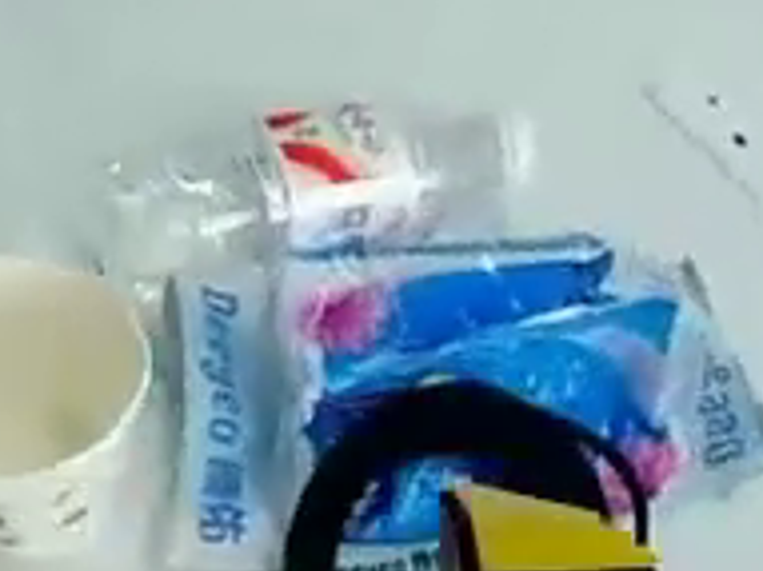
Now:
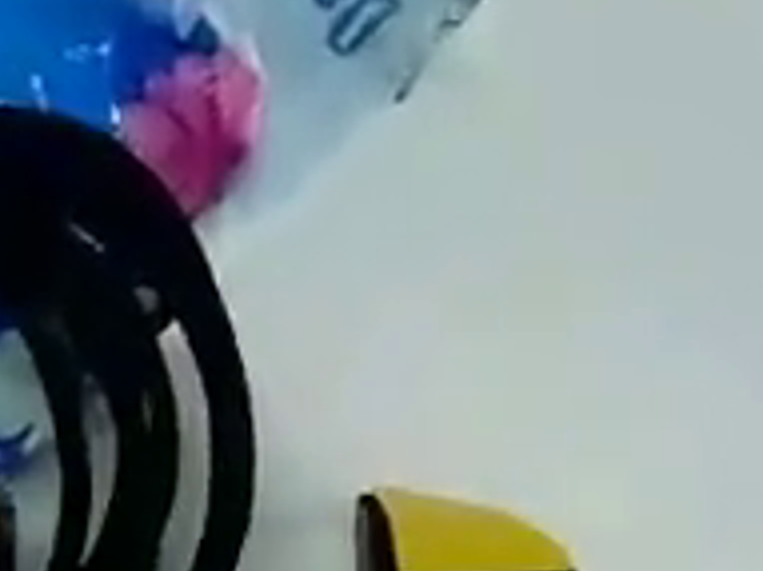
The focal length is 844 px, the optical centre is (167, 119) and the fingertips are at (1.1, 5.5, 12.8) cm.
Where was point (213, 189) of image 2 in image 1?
[630, 505]
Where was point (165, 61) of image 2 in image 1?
[636, 435]
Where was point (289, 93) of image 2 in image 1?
[676, 474]
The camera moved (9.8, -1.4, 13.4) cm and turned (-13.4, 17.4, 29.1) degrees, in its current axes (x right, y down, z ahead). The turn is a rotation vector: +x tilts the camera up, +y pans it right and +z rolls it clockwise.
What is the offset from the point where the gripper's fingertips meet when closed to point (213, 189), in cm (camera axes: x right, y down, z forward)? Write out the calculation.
Same point in image 1: (630, 505)
Lens distortion: too large to triangulate
Estimated depth ≈ 14.7 cm
Right of the camera = (x - centre x) × depth / focal length = (213 - 167) × 14.7 / 844 = 0.8 cm
Down from the camera = (y - centre y) × depth / focal length = (189 - 119) × 14.7 / 844 = 1.2 cm
From the fingertips = (right, down, depth) - fingertips = (0.8, 1.2, 14.7) - (1.1, 5.5, 12.8) = (-0.3, -4.3, 1.9) cm
If I closed now, would that point be between the fingertips? no
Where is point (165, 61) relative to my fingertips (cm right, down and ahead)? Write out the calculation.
Same point in image 1: (636, 435)
Lens distortion: too large to triangulate
Estimated depth ≈ 14.8 cm
Right of the camera = (x - centre x) × depth / focal length = (165 - 167) × 14.8 / 844 = 0.0 cm
Down from the camera = (y - centre y) × depth / focal length = (61 - 119) × 14.8 / 844 = -1.0 cm
From the fingertips = (right, down, depth) - fingertips = (0.0, -1.0, 14.8) - (1.1, 5.5, 12.8) = (-1.1, -6.5, 2.0) cm
If I closed now, would that point be between the fingertips? no
